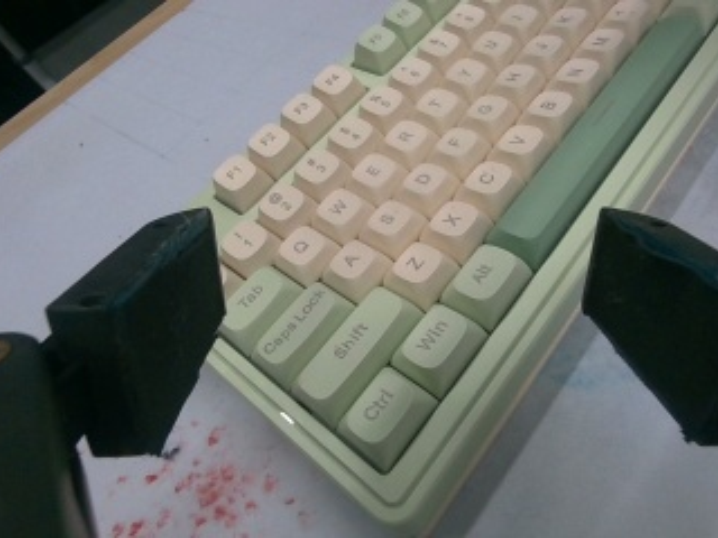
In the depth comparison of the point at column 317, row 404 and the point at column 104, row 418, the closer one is the point at column 104, row 418.
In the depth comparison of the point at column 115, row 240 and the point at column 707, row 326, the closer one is the point at column 707, row 326.
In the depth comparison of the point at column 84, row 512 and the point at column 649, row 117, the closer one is the point at column 84, row 512.
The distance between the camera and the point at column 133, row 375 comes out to 0.073 m.
